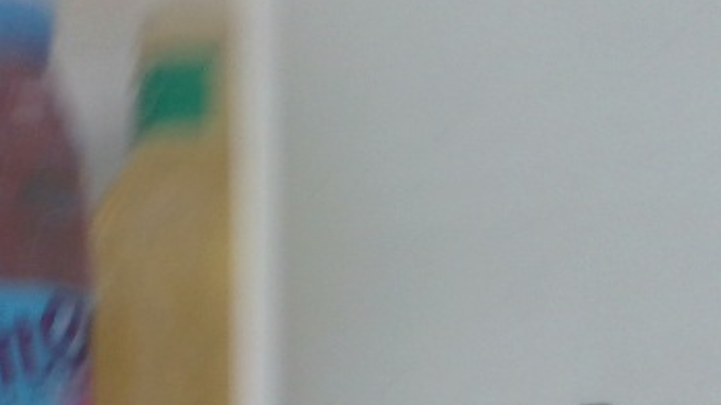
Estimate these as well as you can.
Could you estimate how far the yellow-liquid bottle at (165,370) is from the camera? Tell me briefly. The camera is 27.6 cm from the yellow-liquid bottle at (165,370).
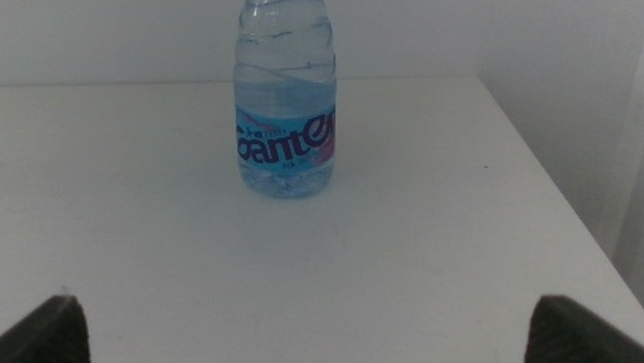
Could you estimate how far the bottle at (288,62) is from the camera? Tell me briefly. The camera is 41.5 cm from the bottle at (288,62).
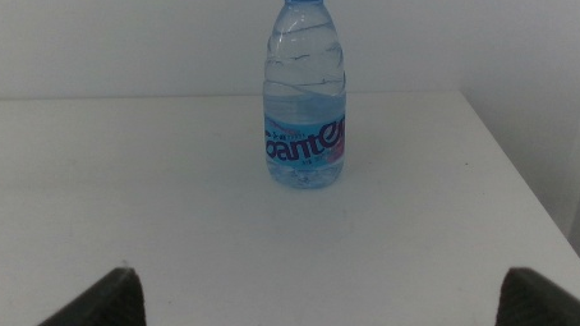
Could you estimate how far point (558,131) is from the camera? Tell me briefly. The camera is 66.4 cm from point (558,131).
